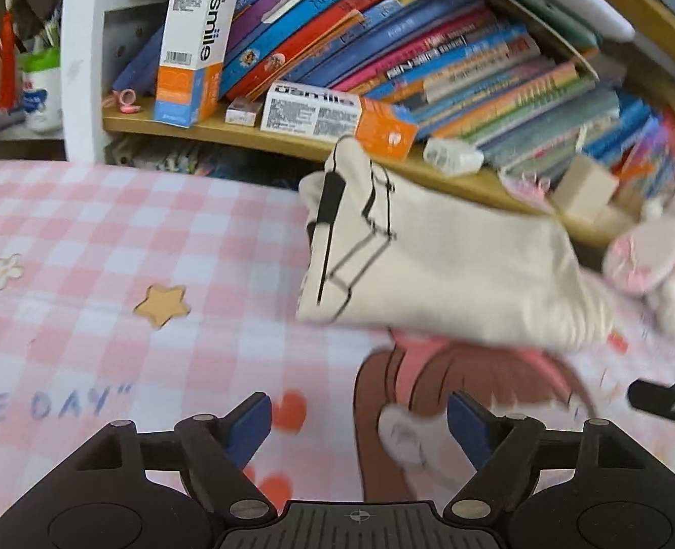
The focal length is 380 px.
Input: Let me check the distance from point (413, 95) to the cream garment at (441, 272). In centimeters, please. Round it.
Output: 24
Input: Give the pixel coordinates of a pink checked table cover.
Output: (82, 241)
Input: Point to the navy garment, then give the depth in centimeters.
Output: No navy garment visible.
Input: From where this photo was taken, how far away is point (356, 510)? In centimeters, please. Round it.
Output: 6
